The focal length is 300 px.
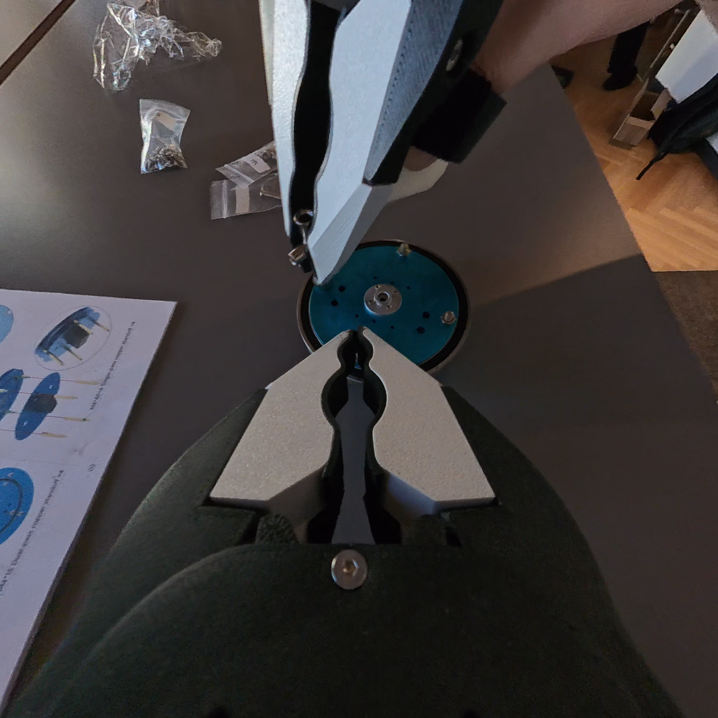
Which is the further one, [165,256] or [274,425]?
[165,256]

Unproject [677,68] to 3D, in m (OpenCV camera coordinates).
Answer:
(2.184, -1.992, 2.069)

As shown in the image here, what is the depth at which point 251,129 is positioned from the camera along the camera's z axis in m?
0.276

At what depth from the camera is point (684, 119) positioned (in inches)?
72.72

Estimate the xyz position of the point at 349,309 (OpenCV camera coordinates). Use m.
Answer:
(-0.005, -0.027, 0.165)

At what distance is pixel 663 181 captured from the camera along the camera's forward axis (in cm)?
188.7

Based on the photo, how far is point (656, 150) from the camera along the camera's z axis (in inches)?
78.91

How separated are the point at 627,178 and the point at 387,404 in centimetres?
273.5

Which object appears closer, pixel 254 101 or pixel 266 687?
pixel 266 687

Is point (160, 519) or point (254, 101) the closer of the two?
point (160, 519)

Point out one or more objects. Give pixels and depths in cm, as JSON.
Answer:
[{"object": "round blue disc", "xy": [388, 307], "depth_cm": 16.2}, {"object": "printed instruction sheet", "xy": [58, 408], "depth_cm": 17.2}, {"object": "wooden floor", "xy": [660, 194], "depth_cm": 184.2}]

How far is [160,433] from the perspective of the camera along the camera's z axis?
0.540 ft

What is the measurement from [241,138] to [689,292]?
221.6 cm

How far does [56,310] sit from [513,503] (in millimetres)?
279

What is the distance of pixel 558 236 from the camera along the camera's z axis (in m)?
0.213

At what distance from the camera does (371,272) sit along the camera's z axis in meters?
0.173

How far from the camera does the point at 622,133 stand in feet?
6.593

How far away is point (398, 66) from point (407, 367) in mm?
84
